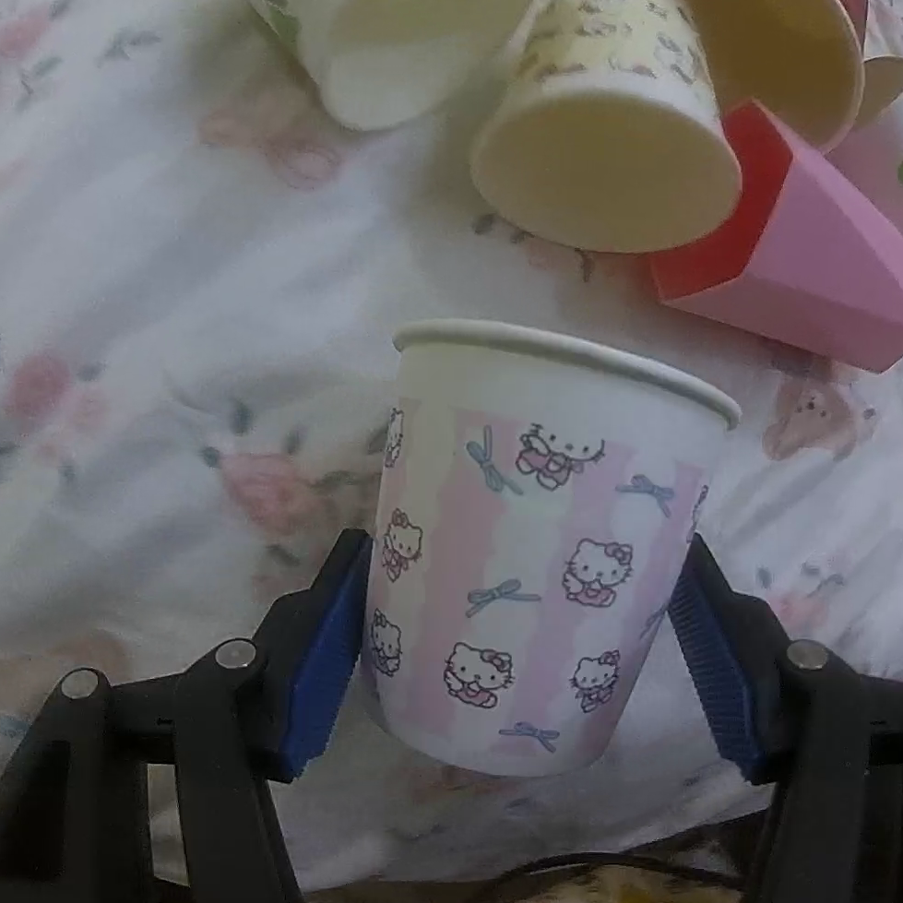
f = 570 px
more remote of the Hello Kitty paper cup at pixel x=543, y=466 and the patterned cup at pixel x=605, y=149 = The patterned cup
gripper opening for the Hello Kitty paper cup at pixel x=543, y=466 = 5.1 cm
